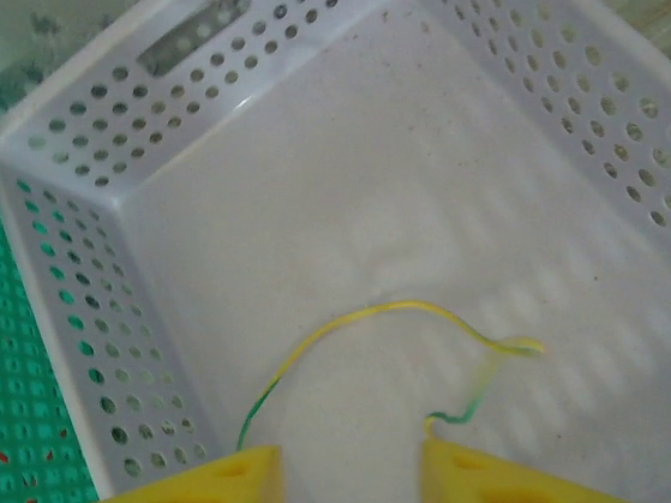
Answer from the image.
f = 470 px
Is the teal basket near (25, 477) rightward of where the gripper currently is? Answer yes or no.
No.

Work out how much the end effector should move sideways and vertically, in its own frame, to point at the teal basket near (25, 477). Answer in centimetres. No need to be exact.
left: 13, down: 8

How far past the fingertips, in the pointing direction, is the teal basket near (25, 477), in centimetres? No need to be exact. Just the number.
7

